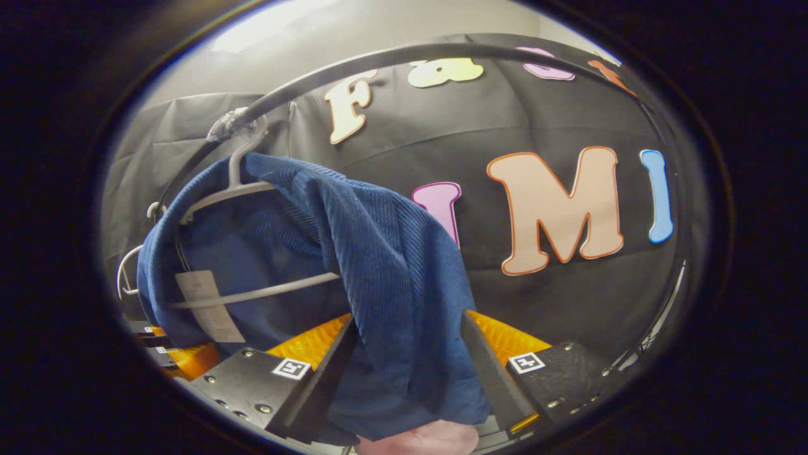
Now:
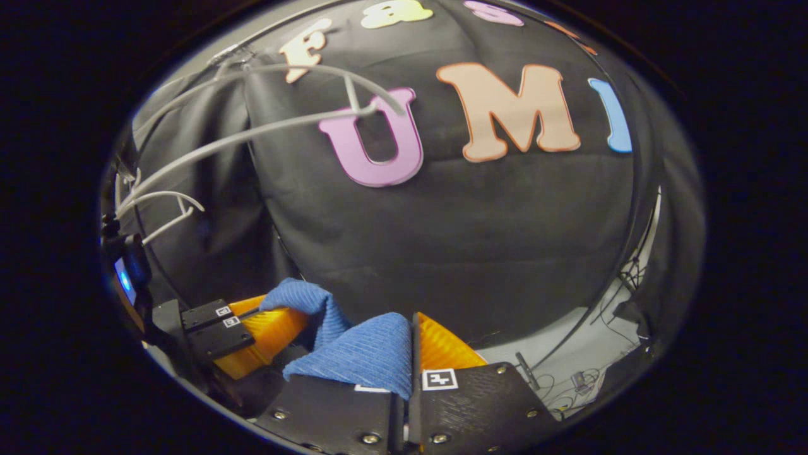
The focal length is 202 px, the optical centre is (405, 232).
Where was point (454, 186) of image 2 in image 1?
[487, 295]
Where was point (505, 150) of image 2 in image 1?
[546, 263]
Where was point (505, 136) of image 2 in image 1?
[549, 247]
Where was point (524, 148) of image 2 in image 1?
[565, 259]
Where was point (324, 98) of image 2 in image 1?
[367, 175]
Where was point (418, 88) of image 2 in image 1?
[465, 183]
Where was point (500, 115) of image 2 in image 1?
[547, 222]
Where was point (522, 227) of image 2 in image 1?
[548, 335]
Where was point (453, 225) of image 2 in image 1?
hidden
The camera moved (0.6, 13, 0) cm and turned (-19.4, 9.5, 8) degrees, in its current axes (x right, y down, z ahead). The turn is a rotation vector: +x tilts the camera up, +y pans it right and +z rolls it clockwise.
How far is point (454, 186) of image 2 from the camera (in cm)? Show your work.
In image 1: (487, 295)
Lens distortion: too large to triangulate
Depth by eye: about 51.7 cm
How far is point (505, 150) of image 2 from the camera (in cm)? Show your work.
In image 1: (546, 263)
Lens distortion: too large to triangulate
Depth by eye: about 43.3 cm
